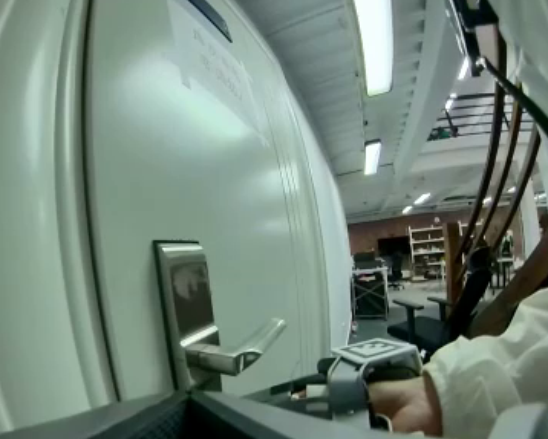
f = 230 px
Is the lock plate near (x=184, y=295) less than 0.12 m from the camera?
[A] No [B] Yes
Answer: A
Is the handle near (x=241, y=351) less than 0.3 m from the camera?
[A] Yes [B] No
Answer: A
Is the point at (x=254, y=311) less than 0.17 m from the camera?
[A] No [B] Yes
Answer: A
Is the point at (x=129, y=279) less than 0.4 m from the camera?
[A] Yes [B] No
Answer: A
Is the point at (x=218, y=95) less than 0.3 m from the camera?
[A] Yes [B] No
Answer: B
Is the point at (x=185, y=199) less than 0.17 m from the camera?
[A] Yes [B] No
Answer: B
